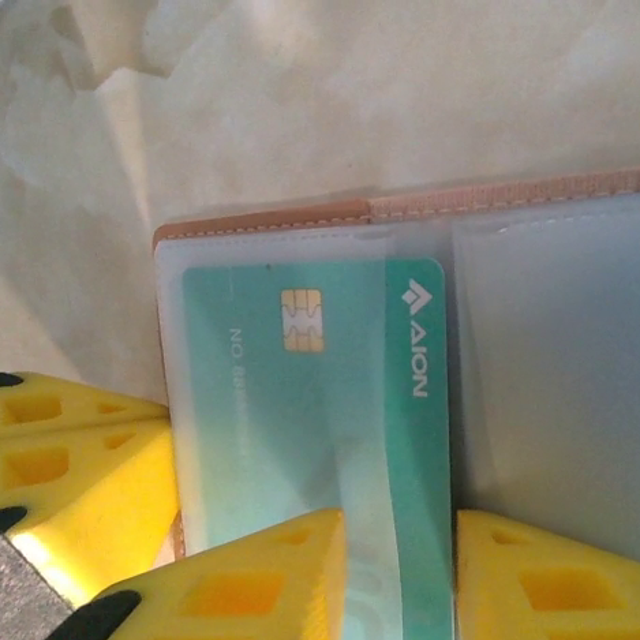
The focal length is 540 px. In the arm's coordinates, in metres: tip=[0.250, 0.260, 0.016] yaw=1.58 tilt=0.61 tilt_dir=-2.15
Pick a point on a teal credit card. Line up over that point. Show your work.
Teal credit card: pixel (318, 360)
Going straight down, the gripper lands at: (402, 536)
Gap right in the image ≈ -0.015 m
Gap up in the image ≈ 0.030 m
Image right, in the arm's axes = (cos(yaw), sin(yaw)) = (cos(1.58), sin(1.58)) = (-0.009, 1.000)
Image up, in the arm's axes = (-sin(yaw), cos(yaw)) = (-1.000, -0.009)
Move = gap right × image right + gap up × image up = -0.015 × (-0.009, 1.000) + 0.030 × (-1.000, -0.009) = (-0.030, -0.015) m
New position = tip + move = (0.250, 0.260) + (-0.030, -0.015) = (0.220, 0.245) m
Length of the move = √((-0.030)² + (-0.015)²) = 0.034 m
Already lined up (within 0.02 m)? 0.034 ≥ 0.02, so no
